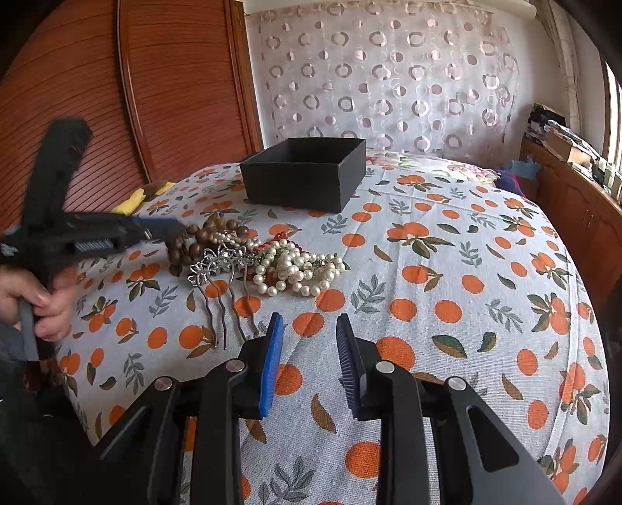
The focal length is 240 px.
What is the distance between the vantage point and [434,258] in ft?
0.62

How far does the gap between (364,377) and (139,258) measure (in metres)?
0.29

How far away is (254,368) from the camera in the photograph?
0.08m

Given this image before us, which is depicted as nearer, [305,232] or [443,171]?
[305,232]

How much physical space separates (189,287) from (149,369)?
84 mm

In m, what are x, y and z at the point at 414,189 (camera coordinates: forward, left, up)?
(0.294, -0.142, 0.098)

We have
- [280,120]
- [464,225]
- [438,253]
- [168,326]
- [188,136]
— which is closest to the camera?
[168,326]

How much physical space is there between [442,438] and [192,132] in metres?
1.25

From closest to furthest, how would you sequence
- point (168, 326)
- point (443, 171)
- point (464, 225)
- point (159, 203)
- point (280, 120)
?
1. point (168, 326)
2. point (464, 225)
3. point (159, 203)
4. point (443, 171)
5. point (280, 120)

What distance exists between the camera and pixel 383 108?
5.454 feet

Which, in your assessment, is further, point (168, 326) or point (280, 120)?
point (280, 120)

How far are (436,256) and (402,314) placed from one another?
0.08m

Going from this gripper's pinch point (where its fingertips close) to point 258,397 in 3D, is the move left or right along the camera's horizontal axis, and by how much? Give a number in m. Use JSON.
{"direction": "left", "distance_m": 0.017}

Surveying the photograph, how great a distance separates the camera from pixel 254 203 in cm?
30.4

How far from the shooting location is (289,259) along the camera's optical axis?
0.18 m

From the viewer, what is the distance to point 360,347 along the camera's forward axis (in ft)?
0.29

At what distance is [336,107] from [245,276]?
2.15 metres

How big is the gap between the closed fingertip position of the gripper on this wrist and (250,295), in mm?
72

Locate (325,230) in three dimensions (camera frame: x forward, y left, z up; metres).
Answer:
(0.237, -0.016, 0.031)

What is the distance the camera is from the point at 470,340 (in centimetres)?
12.7

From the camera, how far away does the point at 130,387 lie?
12.0cm

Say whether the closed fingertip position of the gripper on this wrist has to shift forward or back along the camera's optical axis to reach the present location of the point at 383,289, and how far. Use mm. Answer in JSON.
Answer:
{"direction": "forward", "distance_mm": 43}

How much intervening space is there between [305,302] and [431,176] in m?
0.29

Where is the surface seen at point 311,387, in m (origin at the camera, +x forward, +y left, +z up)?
(0.123, -0.001, -0.071)

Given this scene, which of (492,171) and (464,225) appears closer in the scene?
(464,225)

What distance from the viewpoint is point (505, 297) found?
0.478 ft

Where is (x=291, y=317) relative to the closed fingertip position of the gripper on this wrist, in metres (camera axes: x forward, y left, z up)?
(0.033, 0.014, -0.002)
